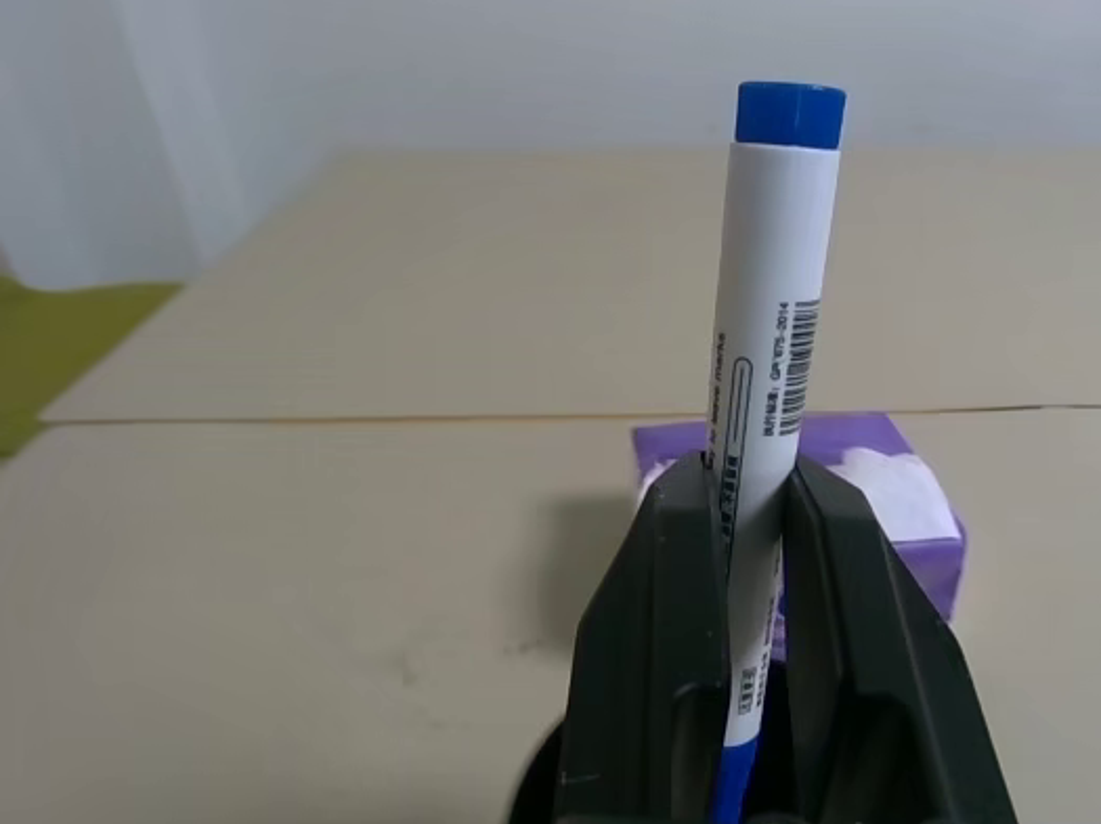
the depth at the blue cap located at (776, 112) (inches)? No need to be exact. Approximately 4 inches.
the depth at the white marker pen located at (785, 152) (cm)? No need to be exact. Maybe 11 centimetres.
